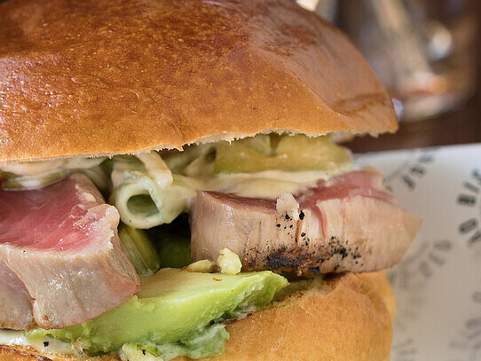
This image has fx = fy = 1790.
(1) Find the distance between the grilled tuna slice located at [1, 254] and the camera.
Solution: 33.3 centimetres
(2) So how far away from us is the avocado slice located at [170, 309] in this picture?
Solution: 33.0 centimetres
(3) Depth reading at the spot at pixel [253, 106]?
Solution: 33.5 centimetres
